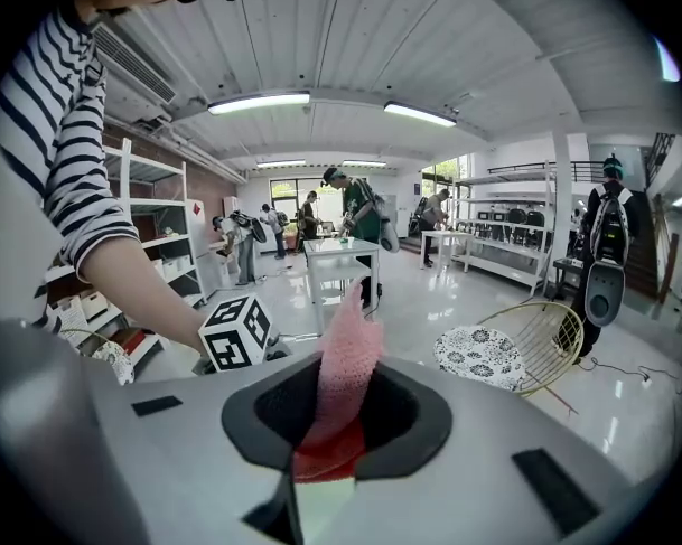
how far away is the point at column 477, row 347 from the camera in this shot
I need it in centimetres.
about 60.1 centimetres

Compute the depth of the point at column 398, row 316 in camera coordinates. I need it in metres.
about 1.728 metres

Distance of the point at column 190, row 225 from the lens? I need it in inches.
about 70.5 inches

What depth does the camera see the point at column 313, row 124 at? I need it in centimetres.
about 242.8 centimetres

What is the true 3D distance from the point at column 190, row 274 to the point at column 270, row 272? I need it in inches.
about 60.3 inches

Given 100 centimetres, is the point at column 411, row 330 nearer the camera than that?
no

